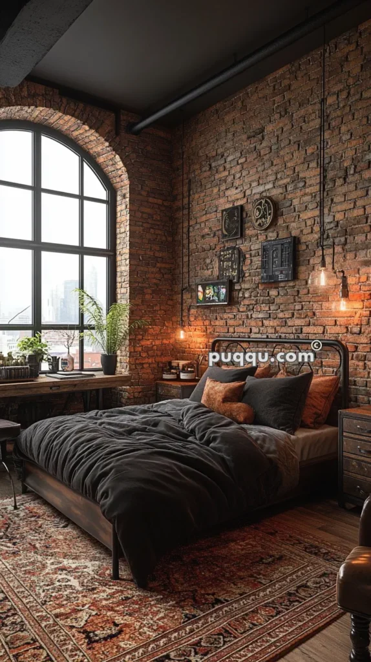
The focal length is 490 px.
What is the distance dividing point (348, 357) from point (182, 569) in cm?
241

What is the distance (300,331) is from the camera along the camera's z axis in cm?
482

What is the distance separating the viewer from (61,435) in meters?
3.60

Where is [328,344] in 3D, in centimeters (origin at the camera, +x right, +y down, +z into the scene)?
(132, 12, 448)

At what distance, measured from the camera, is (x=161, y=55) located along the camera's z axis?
486 centimetres

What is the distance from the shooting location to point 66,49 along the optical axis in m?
4.76

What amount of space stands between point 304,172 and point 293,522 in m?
3.22

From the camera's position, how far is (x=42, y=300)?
19.3 ft

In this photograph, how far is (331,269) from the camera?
14.8 ft

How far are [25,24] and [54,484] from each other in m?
3.15

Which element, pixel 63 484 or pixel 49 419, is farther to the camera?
pixel 49 419

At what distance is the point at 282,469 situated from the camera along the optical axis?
3.49 m

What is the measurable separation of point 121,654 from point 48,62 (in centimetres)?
518

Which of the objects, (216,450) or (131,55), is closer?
(216,450)

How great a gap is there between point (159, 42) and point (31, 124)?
196 centimetres

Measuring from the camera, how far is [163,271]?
6.54m

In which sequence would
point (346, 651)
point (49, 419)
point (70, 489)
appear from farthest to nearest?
point (49, 419) → point (70, 489) → point (346, 651)

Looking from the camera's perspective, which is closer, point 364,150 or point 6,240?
point 364,150

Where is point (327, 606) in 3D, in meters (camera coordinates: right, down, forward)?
(0.71, 1.38, 2.45)

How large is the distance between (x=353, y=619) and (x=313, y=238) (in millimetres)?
3520

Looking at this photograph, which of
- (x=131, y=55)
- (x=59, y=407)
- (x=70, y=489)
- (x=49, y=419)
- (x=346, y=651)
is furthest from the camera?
(x=59, y=407)

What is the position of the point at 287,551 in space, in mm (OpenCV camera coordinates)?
(634, 1371, 3033)

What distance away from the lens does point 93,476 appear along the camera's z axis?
290 cm
